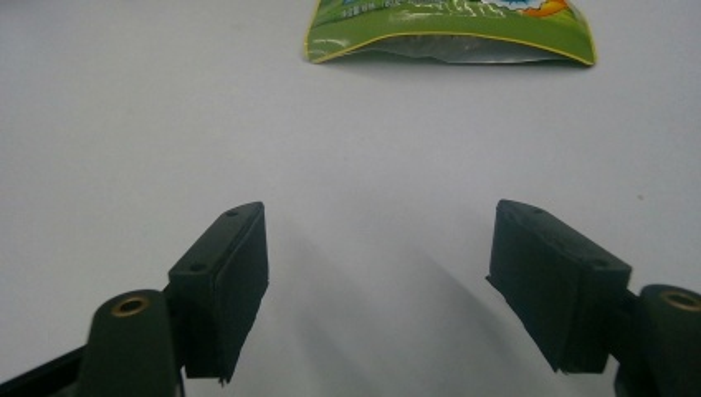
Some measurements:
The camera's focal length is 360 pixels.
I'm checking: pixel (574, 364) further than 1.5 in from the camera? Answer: Yes
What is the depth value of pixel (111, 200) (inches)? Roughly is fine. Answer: I'd estimate 6 in.
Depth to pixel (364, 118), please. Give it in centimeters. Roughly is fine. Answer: It's roughly 17 cm from the lens.
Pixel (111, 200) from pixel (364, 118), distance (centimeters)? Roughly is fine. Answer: Looks like 12 cm.
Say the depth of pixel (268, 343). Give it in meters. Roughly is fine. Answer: I'd estimate 0.11 m.
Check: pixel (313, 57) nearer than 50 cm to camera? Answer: Yes
